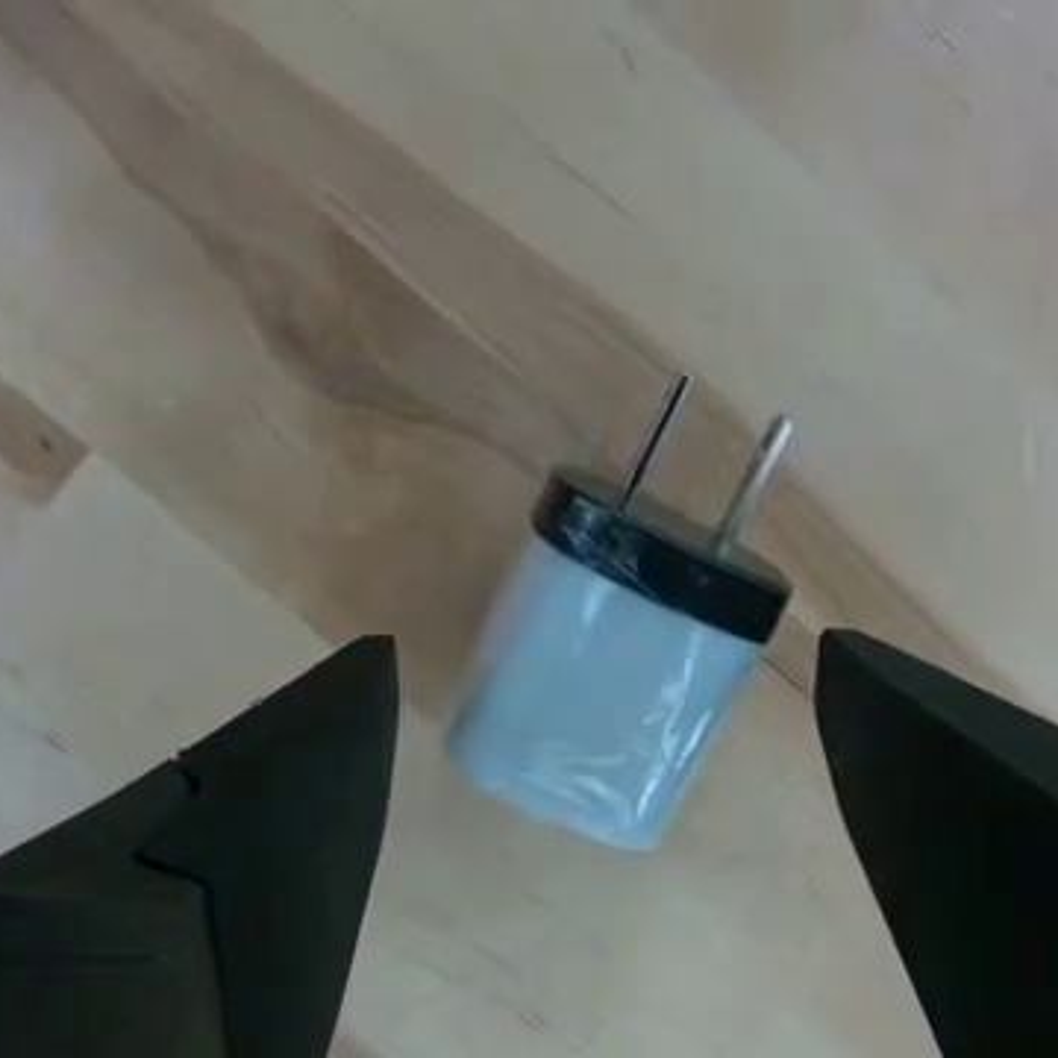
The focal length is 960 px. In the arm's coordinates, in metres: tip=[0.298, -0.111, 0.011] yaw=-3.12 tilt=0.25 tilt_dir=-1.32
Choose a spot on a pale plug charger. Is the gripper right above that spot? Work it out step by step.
Pale plug charger: pixel (615, 677)
Going straight down, the gripper lands at: (632, 683)
Gap right in the image ≈ -0.002 m
Gap up in the image ≈ 0.002 m
Image right, in the arm's axes = (cos(yaw), sin(yaw)) = (cos(-3.12), sin(-3.12)) = (-1.000, -0.022)
Image up, in the arm's axes = (-sin(yaw), cos(yaw)) = (0.022, -1.000)
Move = gap right × image right + gap up × image up = -0.002 × (-1.000, -0.022) + 0.002 × (0.022, -1.000) = (0.002, -0.002) m
Goal = tip + move = (0.298, -0.111) + (0.002, -0.002) = (0.300, -0.113) m
Distance to move = √(0.002² + (-0.002)²) = 0.003 m
Lined up (within 0.02 m)? 0.003 < 0.02, so yes
